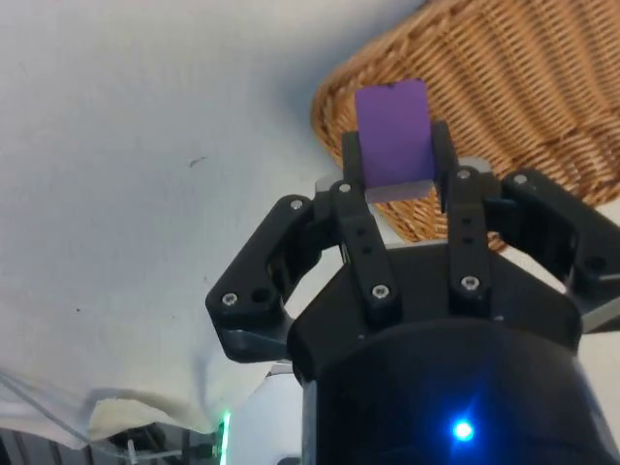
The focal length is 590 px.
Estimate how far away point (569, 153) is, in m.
0.42
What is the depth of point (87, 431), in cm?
65.4
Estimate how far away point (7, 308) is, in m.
0.56
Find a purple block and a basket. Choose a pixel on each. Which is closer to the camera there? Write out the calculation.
Purple block: pixel (397, 162), depth ≈ 20.7 cm
Basket: pixel (521, 75), depth ≈ 38.7 cm
Depths: 20.7 < 38.7
Closer to the camera: purple block
